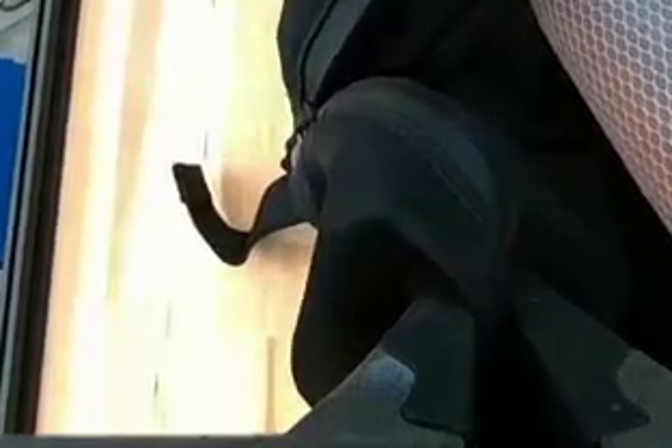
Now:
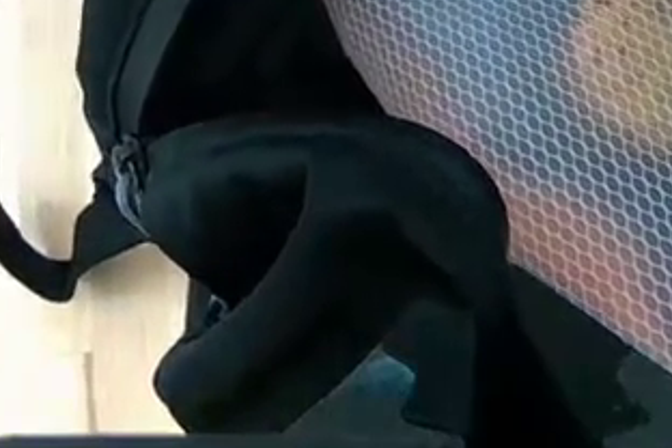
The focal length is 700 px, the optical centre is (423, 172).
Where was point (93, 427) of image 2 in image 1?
[268, 403]
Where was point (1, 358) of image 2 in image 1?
[193, 329]
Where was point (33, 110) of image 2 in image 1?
[239, 109]
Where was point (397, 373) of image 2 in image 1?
on the gripper
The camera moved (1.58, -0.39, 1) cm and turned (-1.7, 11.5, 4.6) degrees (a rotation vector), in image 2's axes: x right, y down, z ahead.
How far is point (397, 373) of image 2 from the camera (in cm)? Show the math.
In image 1: it moves with the camera, so can't triangulate
Estimated depth ≈ 6.8 cm
